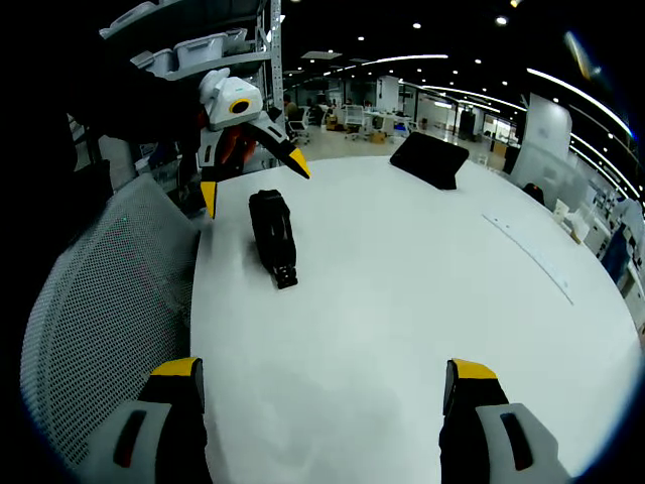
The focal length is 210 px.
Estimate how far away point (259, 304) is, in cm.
22.0
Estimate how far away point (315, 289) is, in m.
0.235
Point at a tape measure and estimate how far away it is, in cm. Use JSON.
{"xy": [273, 235], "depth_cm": 24.8}
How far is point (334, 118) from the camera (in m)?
4.450
